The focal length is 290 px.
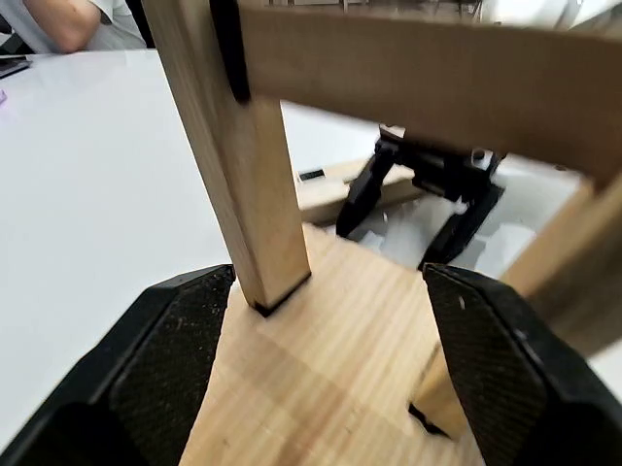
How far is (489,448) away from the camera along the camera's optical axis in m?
0.063

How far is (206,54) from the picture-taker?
95mm

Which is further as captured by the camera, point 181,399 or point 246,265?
point 246,265

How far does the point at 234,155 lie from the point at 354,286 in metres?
0.100

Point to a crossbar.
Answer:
(428, 87)

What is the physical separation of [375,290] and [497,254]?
10.1 cm

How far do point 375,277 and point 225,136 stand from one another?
0.115 m

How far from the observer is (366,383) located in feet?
0.445

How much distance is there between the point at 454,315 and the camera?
3.07 inches

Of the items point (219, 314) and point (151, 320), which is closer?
point (151, 320)

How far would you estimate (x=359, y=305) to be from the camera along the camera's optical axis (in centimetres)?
16.5

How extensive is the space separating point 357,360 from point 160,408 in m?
0.100

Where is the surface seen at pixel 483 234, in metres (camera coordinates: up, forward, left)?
(0.013, 0.222, -0.123)

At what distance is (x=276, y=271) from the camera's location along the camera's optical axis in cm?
15.8

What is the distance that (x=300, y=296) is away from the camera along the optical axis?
171 mm

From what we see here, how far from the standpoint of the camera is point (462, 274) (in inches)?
3.16

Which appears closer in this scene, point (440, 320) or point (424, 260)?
point (440, 320)

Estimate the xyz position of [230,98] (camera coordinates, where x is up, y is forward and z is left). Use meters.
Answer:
(0.055, 0.106, 0.032)
